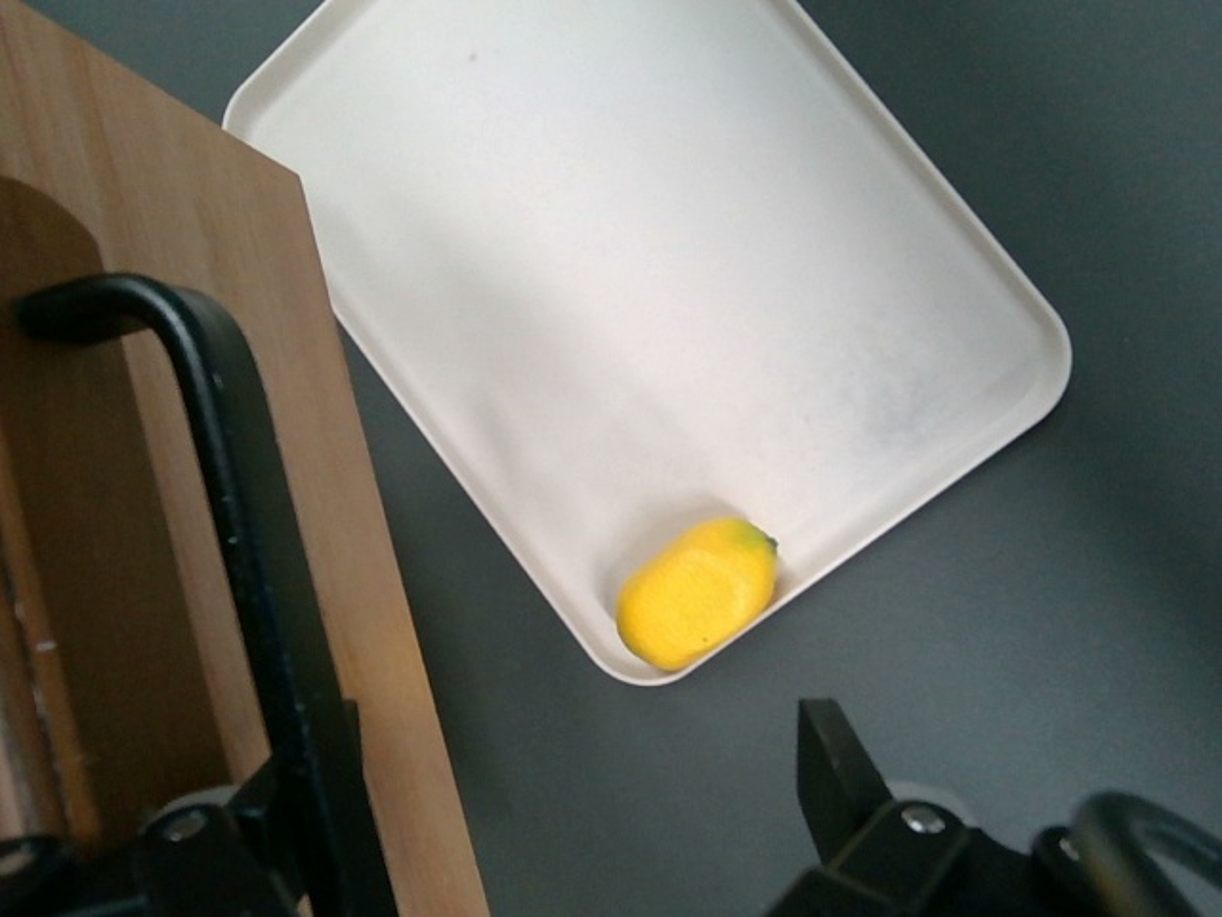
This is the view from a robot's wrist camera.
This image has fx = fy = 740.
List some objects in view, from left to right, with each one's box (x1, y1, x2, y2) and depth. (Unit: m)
- wooden box: [0, 0, 487, 915]; 0.121 m
- white plastic tray: [225, 0, 1071, 684]; 0.368 m
- yellow lemon: [617, 518, 777, 671]; 0.327 m

